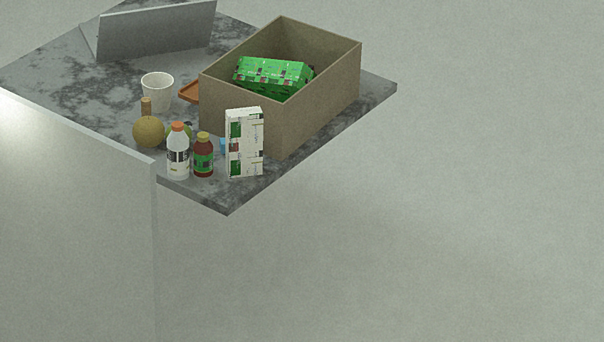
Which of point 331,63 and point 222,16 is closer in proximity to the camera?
point 331,63

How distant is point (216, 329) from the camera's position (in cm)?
438.8

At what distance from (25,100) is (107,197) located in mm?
300

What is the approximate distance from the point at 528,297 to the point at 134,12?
147.6 cm

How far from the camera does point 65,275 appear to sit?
3.708 meters

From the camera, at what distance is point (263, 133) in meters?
3.823

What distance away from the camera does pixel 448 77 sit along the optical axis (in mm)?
5594

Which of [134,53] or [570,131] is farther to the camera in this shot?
[570,131]

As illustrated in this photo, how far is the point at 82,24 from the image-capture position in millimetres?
4357

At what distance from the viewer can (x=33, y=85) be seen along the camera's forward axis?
4.100m

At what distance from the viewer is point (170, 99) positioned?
4006mm

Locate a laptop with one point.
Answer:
[149,30]

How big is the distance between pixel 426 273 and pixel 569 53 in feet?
4.957

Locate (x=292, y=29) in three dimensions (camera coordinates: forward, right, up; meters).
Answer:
(4.110, -0.026, 0.385)

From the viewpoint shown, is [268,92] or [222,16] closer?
[268,92]

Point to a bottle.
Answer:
(178, 152)

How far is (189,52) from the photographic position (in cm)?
426.9

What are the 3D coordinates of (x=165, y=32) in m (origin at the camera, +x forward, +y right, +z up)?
(4.178, -0.378, 0.384)

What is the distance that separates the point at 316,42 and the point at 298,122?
33.3 cm
